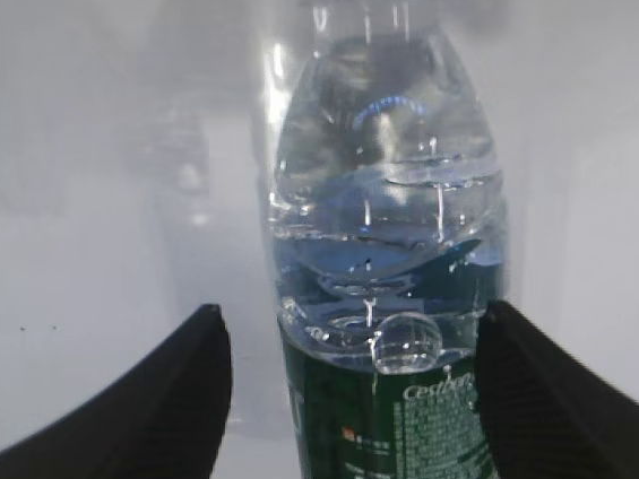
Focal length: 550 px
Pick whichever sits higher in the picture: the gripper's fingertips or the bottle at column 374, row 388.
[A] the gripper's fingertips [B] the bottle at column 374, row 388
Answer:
A
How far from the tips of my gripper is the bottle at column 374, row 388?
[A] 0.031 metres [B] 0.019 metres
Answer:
B
